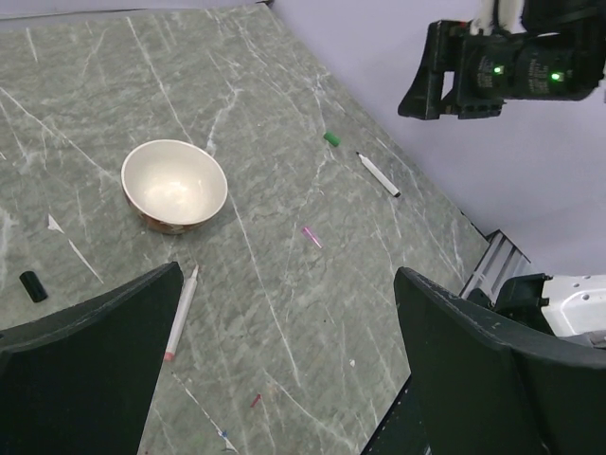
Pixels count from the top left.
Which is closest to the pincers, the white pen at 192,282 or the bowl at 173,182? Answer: The white pen
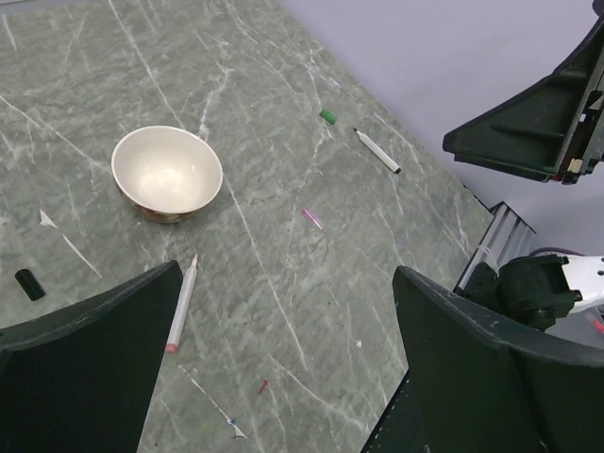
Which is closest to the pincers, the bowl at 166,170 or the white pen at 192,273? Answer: The white pen
